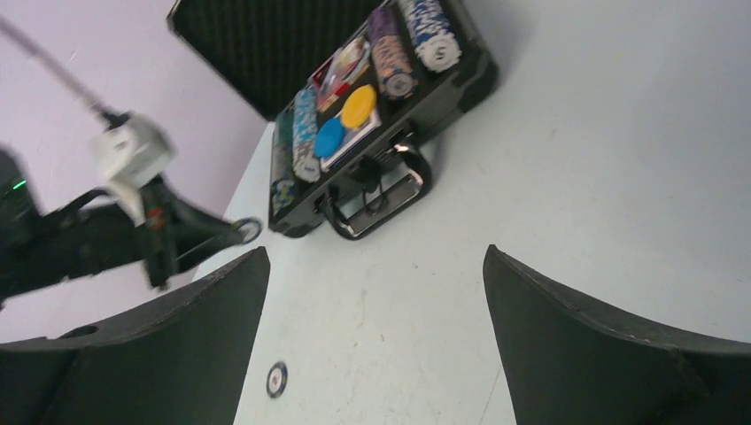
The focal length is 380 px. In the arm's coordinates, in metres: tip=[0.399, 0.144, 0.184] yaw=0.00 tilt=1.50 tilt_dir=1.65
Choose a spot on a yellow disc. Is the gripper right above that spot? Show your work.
Yellow disc: pixel (358, 106)
Going straight down, the gripper lands at: (554, 337)
Offset right in the image ~ -0.124 m
Offset up in the image ~ 0.260 m
Image right, in the arm's axes = (cos(yaw), sin(yaw)) = (cos(0.00), sin(0.00)) = (1.000, 0.000)
Image up, in the arm's axes = (-sin(yaw), cos(yaw)) = (0.000, 1.000)
Move = offset right * image right + offset up * image up = -0.124 * (1.000, 0.000) + 0.260 * (0.000, 1.000) = (-0.124, 0.260) m
Target = tip + move = (0.399, 0.144) + (-0.124, 0.260) = (0.275, 0.404) m
Distance to move = sqrt((-0.124)**2 + 0.260**2) = 0.288 m
Lined up (within 0.02 m)? 0.288 >= 0.02, so no
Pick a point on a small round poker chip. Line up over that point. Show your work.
Small round poker chip: pixel (277, 374)
Going straight down, the gripper lands at: (554, 337)
Offset right in the image ~ -0.332 m
Offset up in the image ~ 0.017 m (as if seen from straight overhead; perspective puts the point's pixel below the landing spot)
Image right, in the arm's axes = (cos(yaw), sin(yaw)) = (cos(0.00), sin(0.00)) = (1.000, 0.000)
Image up, in the arm's axes = (-sin(yaw), cos(yaw)) = (0.000, 1.000)
Move = offset right * image right + offset up * image up = -0.332 * (1.000, 0.000) + 0.017 * (0.000, 1.000) = (-0.332, 0.017) m
Target = tip + move = (0.399, 0.144) + (-0.332, 0.017) = (0.067, 0.161) m
Distance to move = sqrt((-0.332)**2 + 0.017**2) = 0.332 m
Lined up before moving (within 0.02 m)? 0.332 >= 0.02, so no
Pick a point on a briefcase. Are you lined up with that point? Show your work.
Briefcase: pixel (363, 71)
Going straight down, the gripper lands at: (554, 337)
Offset right in the image ~ -0.124 m
Offset up in the image ~ 0.327 m
Image right, in the arm's axes = (cos(yaw), sin(yaw)) = (cos(0.00), sin(0.00)) = (1.000, 0.000)
Image up, in the arm's axes = (-sin(yaw), cos(yaw)) = (0.000, 1.000)
Move = offset right * image right + offset up * image up = -0.124 * (1.000, 0.000) + 0.327 * (0.000, 1.000) = (-0.124, 0.327) m
Target = tip + move = (0.399, 0.144) + (-0.124, 0.327) = (0.275, 0.471) m
Distance to move = sqrt((-0.124)**2 + 0.327**2) = 0.350 m
Lined up (within 0.02 m)? 0.350 >= 0.02, so no
